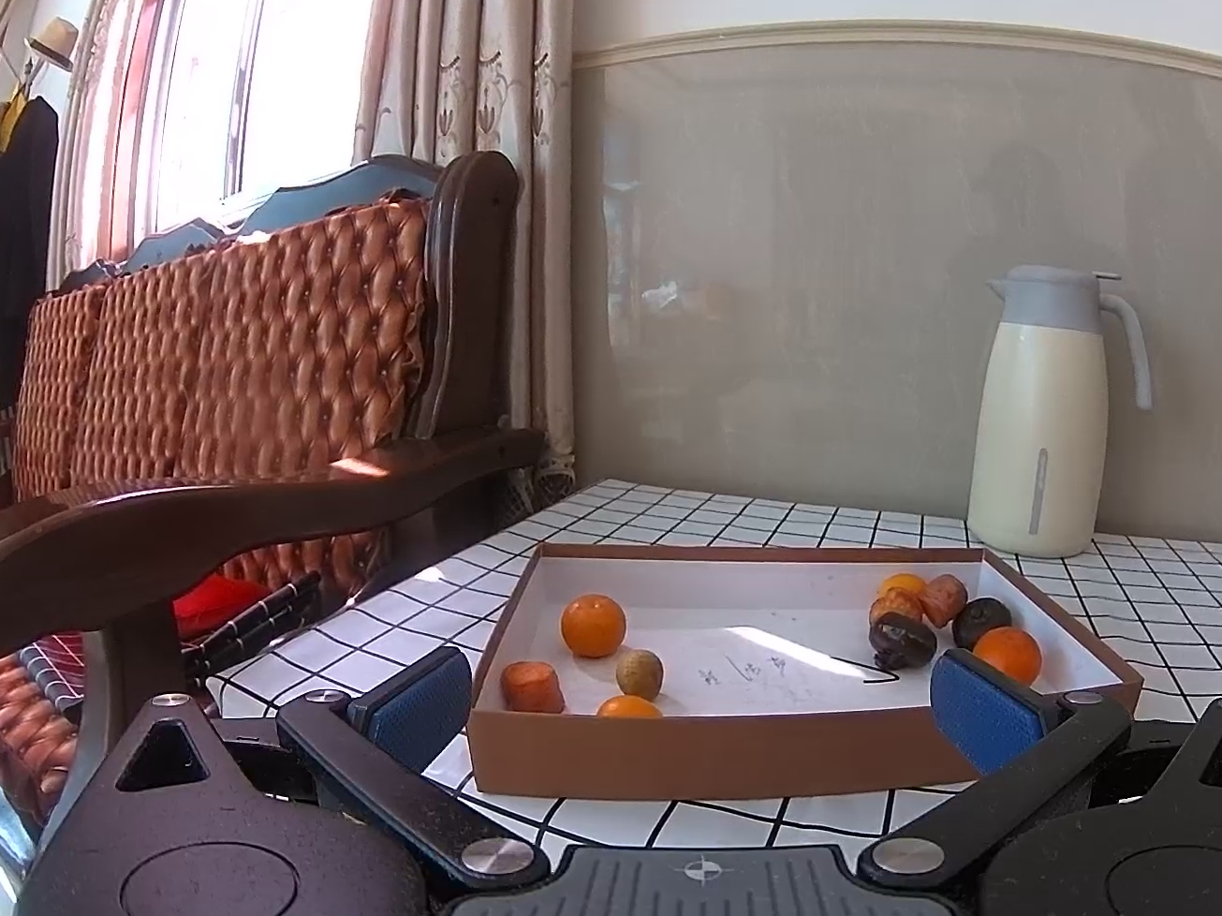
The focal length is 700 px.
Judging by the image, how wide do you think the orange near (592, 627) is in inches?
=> ~1.5 inches
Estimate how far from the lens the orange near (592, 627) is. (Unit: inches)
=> ~16.0 inches
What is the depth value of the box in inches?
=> ~16.0 inches
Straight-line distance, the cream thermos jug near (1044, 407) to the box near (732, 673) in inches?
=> ~15.2 inches
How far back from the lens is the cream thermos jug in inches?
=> ~22.9 inches
